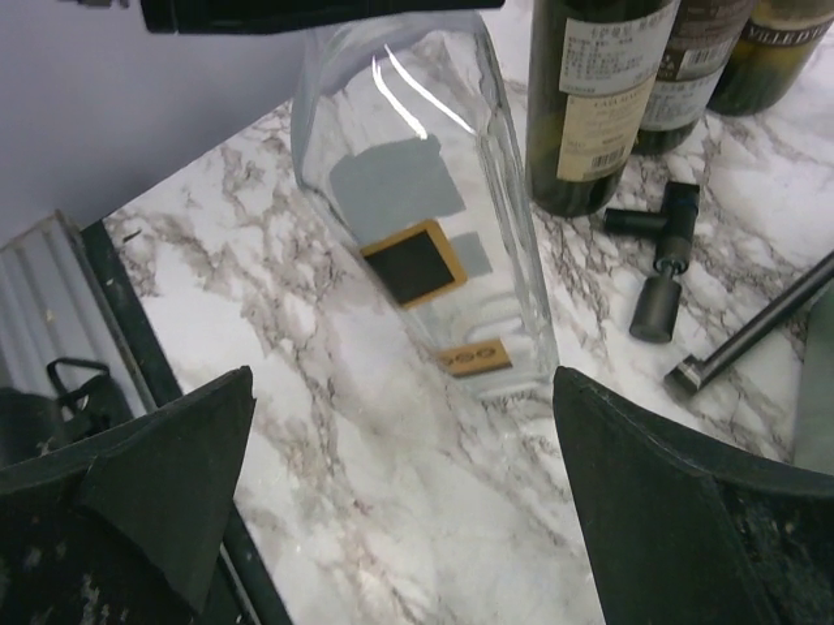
In gripper-forward terms, how far away is the wine bottle near (708, 26) from the tips (cm)? A rough figure will do.
24 centimetres
do i go right to grab the wine bottle near (708, 26)? Return a boolean.
True
